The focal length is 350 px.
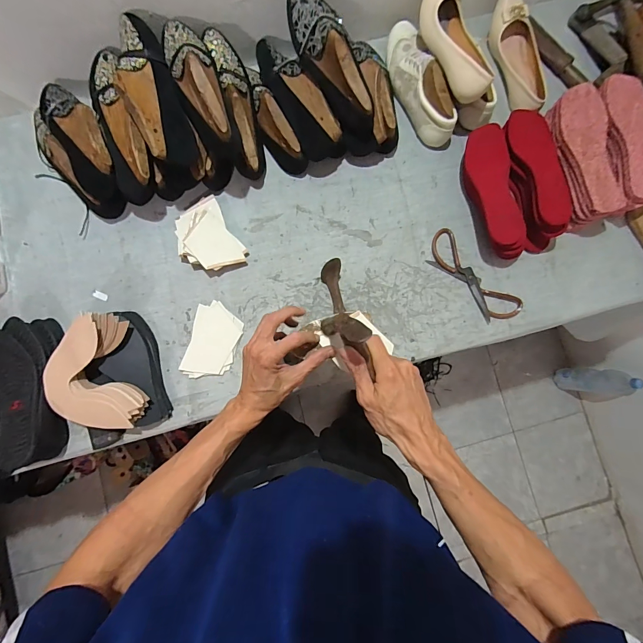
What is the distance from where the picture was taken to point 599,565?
1.31 meters

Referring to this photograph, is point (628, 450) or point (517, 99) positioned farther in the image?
point (628, 450)

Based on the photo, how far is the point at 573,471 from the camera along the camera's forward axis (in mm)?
1329

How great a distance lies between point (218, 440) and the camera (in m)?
0.43

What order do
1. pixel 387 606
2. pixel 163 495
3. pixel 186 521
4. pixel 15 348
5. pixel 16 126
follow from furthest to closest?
1. pixel 16 126
2. pixel 15 348
3. pixel 163 495
4. pixel 186 521
5. pixel 387 606

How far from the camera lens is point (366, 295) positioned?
68.6 centimetres

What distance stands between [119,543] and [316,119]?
67.6 centimetres

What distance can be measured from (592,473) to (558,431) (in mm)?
197

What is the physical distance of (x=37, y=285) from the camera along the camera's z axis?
0.67 m

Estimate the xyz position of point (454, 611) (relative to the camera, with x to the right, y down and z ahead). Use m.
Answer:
(0.091, 0.198, 0.237)

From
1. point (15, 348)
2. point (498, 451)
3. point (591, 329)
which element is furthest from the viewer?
point (498, 451)

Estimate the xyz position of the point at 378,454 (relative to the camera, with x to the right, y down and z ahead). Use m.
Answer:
(0.097, 0.226, 0.592)

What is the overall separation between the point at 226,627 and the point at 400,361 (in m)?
0.29

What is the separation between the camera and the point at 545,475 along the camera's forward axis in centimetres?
133.4

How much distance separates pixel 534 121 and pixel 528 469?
1231mm

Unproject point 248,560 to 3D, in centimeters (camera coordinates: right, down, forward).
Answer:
(-5.4, 17.6, 25.6)

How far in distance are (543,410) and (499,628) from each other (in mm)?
1369

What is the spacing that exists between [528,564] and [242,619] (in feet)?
0.95

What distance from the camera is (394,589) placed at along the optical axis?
233 mm

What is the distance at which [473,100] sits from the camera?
24.59 inches

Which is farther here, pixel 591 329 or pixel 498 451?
pixel 498 451

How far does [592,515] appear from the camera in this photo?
51.15 inches

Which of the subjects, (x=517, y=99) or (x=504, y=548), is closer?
(x=504, y=548)
